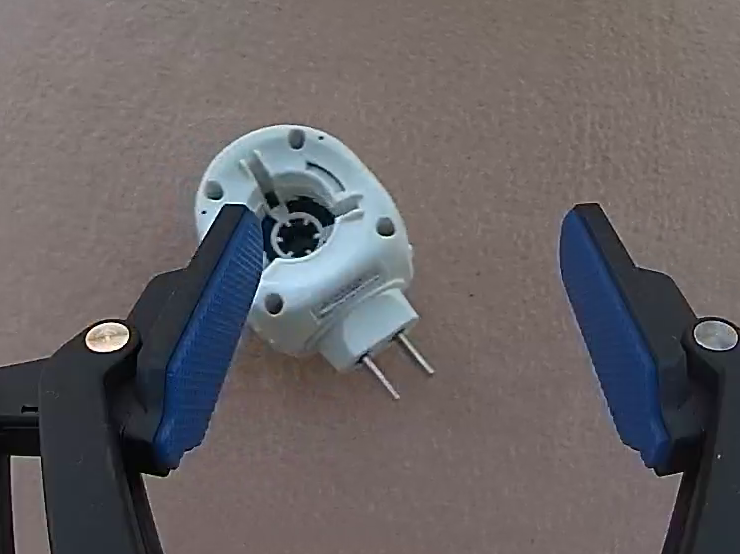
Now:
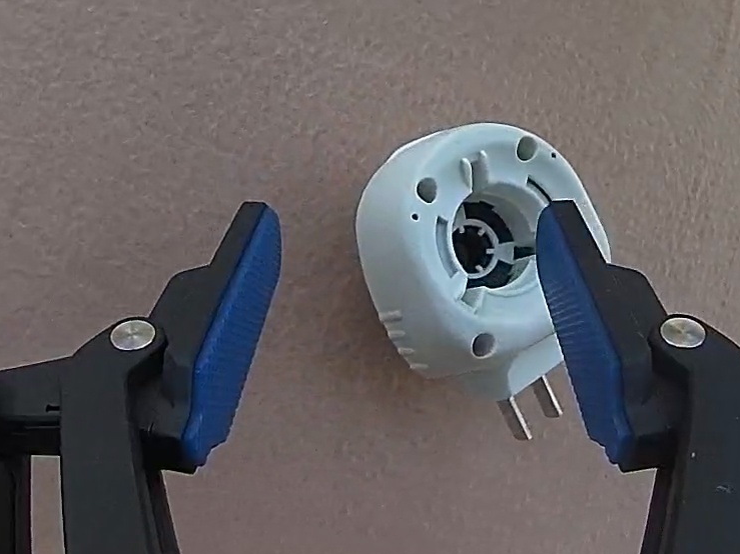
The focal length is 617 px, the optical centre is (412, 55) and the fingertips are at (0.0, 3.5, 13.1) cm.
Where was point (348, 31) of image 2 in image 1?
[192, 97]
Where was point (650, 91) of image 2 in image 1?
[498, 60]
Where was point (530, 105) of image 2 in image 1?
[366, 107]
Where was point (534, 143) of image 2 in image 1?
[304, 132]
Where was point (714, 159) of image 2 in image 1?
[596, 102]
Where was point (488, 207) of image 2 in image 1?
[307, 199]
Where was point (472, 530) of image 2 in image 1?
[424, 510]
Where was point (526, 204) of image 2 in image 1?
[314, 185]
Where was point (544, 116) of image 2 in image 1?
[383, 113]
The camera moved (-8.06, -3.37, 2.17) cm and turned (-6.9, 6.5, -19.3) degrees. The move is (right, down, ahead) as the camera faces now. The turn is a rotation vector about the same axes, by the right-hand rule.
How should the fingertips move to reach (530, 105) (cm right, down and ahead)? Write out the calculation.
Match in image 1: (366, 107)
Lens distortion: small
With the camera's turn undone = (366, 107) rotated by (6.9, -6.5, 19.3) degrees = (294, 4)
Disparity in x = 294 - 530 = -236 px
Pixels from centre = 294 - 412 = -118 px
Depth = (focal length * move right - pixels from centre * move ahead) / disparity = (617 * (-8.06) - (-118) * 2.17) / (-236) = (-4973.02 - (-256.06)) / (-236) = -4716.96 / (-236) = 20.0 cm
Right of the camera = (x - centre x) * depth / focal length = (530 - 412) * 20.0 / 617 = 3.8 cm
Down from the camera = (y - centre y) * depth / focal length = (105 - 55) * 20.0 / 617 = 1.6 cm
Offset = (right, down, depth) - fingertips = (3.8, 1.6, 20.0) - (0.0, 3.5, 13.1) = (3.8, -1.9, 6.9) cm
If I closed now, would that point be between the fingertips? no
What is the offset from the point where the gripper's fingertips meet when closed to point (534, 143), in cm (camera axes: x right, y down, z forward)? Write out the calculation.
Match in image 1: (304, 132)
Lens distortion: small
With the camera's turn undone = (304, 132) rotated by (6.9, -6.5, 19.3) degrees = (224, 7)
Disparity in x = 224 - 534 = -310 px
Pixels from centre = 224 - 412 = -188 px
Depth = (focal length * move right - pixels from centre * move ahead) / disparity = (617 * (-8.06) - (-188) * 2.17) / (-310) = (-4973.02 - (-407.96)) / (-310) = -4565.06 / (-310) = 14.7 cm
Right of the camera = (x - centre x) * depth / focal length = (534 - 412) * 14.7 / 617 = 2.9 cm
Down from the camera = (y - centre y) * depth / focal length = (143 - 55) * 14.7 / 617 = 2.1 cm
Offset = (right, down, depth) - fingertips = (2.9, 2.1, 14.7) - (0.0, 3.5, 13.1) = (2.9, -1.4, 1.6) cm
If I closed now, would that point be between the fingertips? no
